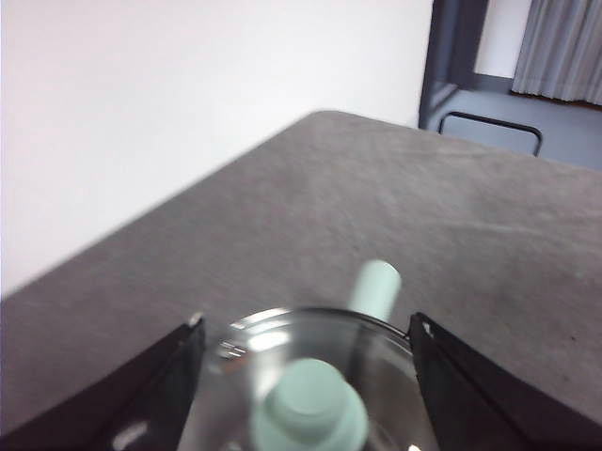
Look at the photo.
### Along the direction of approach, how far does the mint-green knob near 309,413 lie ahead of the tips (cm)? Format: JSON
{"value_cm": 3.0}

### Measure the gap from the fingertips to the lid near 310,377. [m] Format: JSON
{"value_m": 0.070}

